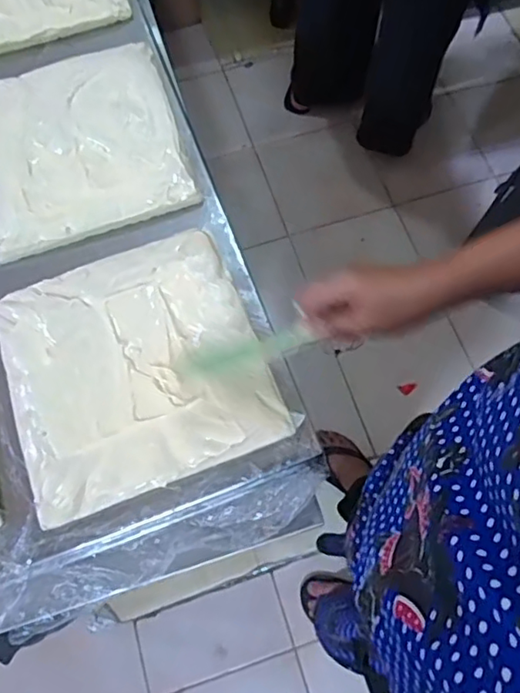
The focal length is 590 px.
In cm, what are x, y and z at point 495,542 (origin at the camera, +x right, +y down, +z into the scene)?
(10.0, 8.3, 25.8)

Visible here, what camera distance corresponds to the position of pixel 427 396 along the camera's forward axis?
1.44m

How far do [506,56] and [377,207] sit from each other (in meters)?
0.76

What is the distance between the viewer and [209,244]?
643 millimetres

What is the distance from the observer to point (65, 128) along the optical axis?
0.70 metres

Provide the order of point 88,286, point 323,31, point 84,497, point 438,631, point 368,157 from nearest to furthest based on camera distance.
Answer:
point 438,631 < point 84,497 < point 88,286 < point 323,31 < point 368,157

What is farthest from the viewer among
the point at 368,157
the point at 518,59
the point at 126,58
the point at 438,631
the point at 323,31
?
the point at 518,59

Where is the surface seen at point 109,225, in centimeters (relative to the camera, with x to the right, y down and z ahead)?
(-17.3, -13.9, 66.0)

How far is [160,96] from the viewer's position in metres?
0.70

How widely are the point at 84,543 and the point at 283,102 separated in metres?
1.51

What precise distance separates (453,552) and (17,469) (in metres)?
0.45

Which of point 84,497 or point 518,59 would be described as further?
point 518,59

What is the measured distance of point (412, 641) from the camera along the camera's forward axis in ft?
0.93

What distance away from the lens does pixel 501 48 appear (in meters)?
1.87

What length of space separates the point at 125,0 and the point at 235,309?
488 mm

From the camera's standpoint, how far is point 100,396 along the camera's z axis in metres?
0.58

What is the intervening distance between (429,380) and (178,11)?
1379 millimetres

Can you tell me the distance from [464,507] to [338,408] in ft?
3.62

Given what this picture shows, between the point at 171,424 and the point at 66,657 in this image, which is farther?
the point at 66,657

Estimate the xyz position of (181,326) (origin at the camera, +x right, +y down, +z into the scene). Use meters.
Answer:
(-0.082, -0.021, 0.610)

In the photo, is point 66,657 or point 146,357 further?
point 66,657

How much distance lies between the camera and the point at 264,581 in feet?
4.20

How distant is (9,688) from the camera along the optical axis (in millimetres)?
1239
